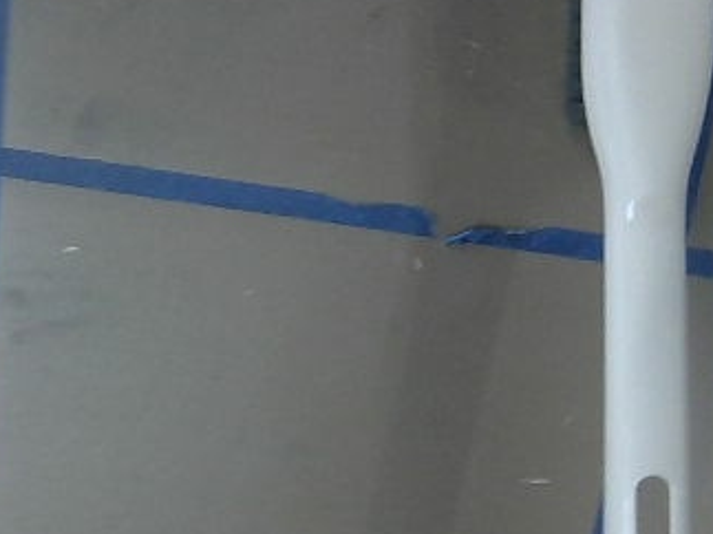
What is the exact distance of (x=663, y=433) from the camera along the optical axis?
283mm

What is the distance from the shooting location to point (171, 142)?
13.86 inches

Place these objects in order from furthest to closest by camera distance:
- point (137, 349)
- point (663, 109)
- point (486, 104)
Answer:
1. point (137, 349)
2. point (486, 104)
3. point (663, 109)

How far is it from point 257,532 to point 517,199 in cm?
15.8

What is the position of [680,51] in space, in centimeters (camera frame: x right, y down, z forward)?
(9.1, -6.1, 28.4)

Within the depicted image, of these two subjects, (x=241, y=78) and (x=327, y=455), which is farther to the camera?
(x=327, y=455)

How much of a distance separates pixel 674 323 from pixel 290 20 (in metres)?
0.159

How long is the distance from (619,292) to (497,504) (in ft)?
0.390

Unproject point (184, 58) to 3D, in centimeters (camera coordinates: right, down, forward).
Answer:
(-5.7, -6.9, 34.6)

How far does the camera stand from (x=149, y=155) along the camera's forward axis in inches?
13.91

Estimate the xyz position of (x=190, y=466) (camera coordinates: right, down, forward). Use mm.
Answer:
(-61, 74, 378)

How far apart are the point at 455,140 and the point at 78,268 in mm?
139

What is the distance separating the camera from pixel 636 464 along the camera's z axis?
0.287 m

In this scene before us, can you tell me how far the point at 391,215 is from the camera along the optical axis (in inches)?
13.97

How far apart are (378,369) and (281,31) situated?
0.400ft

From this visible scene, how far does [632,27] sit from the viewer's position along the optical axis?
0.937ft

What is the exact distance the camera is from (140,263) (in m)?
0.362

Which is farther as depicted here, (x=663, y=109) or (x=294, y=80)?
(x=294, y=80)

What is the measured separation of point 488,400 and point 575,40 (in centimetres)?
13.0

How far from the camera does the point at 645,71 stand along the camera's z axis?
28.7 centimetres

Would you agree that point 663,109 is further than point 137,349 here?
No

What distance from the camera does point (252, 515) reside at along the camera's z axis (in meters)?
0.382

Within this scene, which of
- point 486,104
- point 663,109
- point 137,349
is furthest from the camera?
point 137,349
